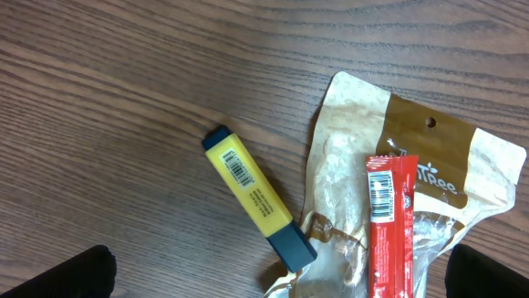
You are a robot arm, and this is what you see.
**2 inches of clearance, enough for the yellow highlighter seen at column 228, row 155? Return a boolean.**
True

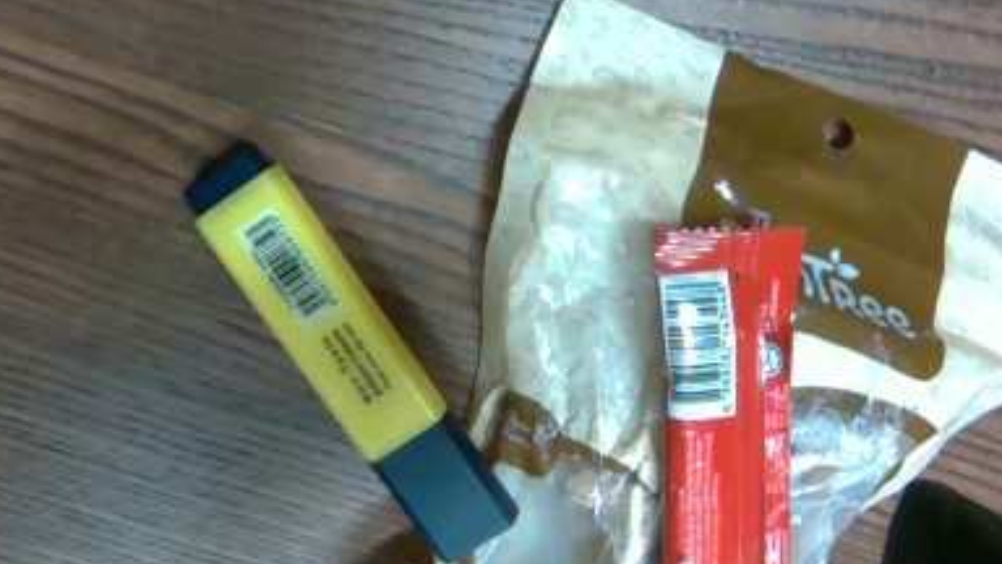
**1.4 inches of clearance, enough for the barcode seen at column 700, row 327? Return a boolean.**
True

